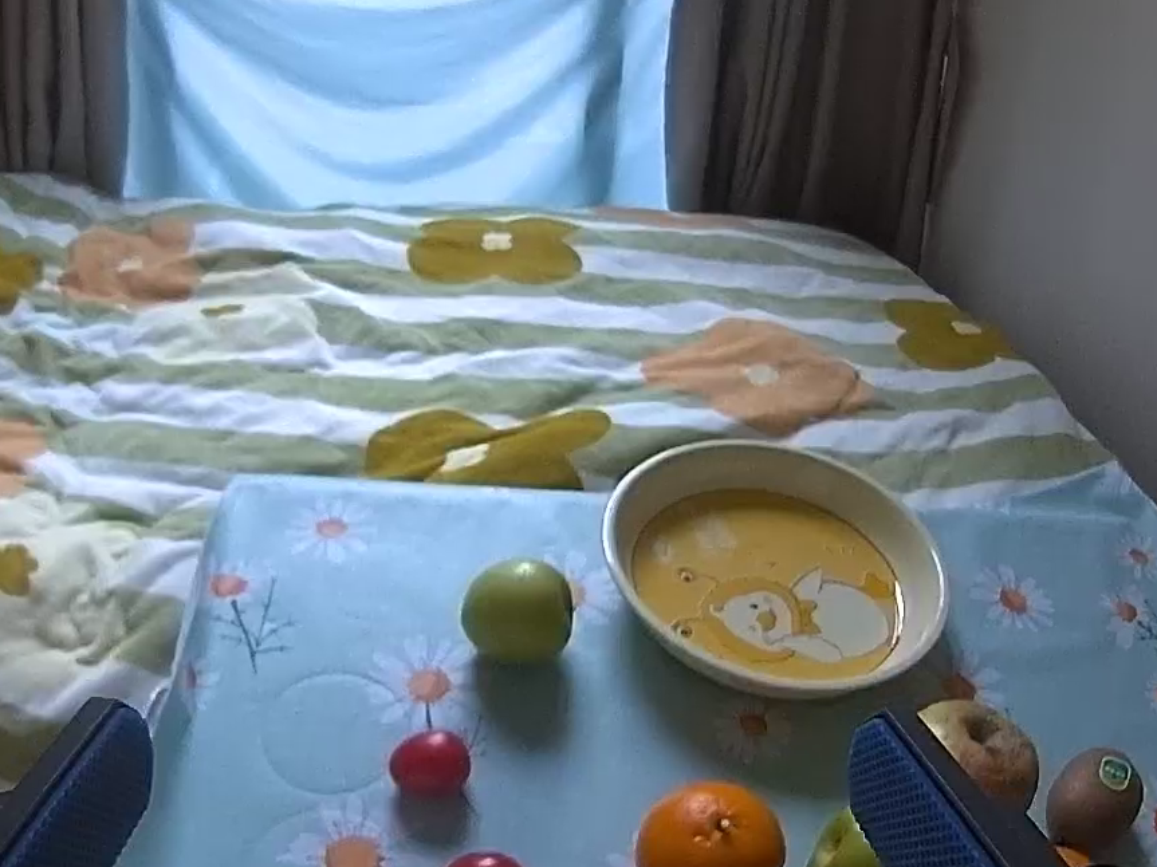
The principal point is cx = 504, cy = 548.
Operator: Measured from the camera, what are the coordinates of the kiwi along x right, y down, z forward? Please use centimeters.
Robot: (28.1, 15.6, 29.7)
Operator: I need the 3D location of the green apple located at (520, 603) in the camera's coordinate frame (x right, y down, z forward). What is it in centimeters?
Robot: (0.8, 6.2, 38.6)
